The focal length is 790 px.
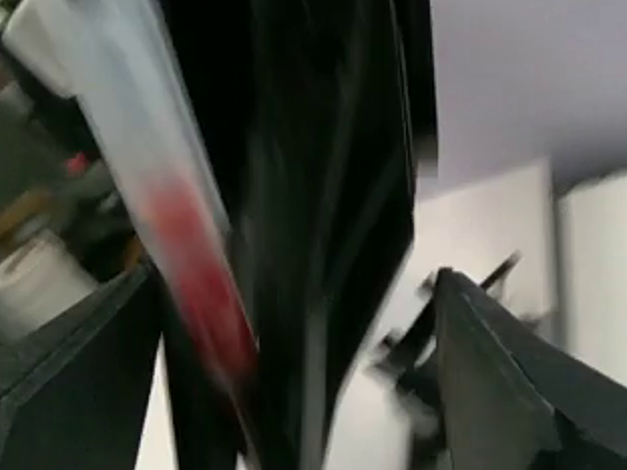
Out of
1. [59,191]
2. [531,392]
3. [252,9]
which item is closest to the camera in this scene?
[531,392]

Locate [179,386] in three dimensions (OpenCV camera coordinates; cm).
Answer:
(-2.3, 2.6, 14.0)

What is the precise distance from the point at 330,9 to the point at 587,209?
62.5 centimetres

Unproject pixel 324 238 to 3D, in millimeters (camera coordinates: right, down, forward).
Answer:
(2, 0, 140)

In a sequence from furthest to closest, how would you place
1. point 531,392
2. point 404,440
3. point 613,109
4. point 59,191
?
point 59,191, point 613,109, point 404,440, point 531,392

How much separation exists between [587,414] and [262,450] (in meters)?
0.07

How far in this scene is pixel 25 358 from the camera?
9.9cm

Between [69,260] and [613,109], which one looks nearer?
[613,109]

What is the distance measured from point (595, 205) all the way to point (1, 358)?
0.67 meters

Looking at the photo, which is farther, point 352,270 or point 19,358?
point 352,270

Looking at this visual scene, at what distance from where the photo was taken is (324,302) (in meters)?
0.14

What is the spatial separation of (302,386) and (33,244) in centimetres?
82.0

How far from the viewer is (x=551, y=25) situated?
26.38 inches

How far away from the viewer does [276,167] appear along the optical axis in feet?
0.44

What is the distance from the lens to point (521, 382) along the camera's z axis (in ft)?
0.30

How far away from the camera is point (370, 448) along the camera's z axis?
0.67m

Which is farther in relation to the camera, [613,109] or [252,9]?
[613,109]

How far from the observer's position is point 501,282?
682mm

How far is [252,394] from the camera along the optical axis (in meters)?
0.14

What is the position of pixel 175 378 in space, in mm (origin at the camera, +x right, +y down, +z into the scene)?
(-24, 25, 141)

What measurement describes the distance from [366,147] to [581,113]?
25.15 inches

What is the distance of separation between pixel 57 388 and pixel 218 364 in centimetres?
4.4

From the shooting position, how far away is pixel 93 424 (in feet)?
0.36
